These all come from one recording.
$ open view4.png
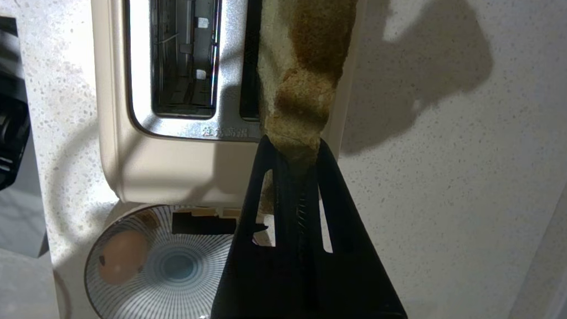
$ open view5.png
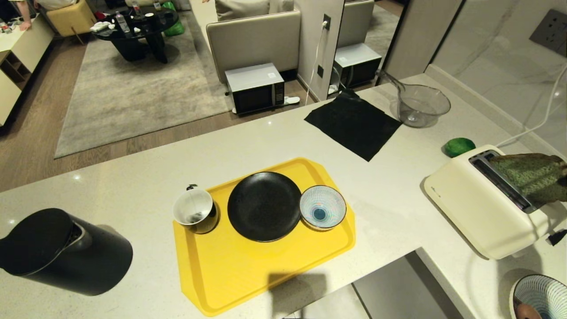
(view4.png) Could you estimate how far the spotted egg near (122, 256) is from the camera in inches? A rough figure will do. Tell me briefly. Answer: The camera is separated from the spotted egg near (122, 256) by 13 inches.
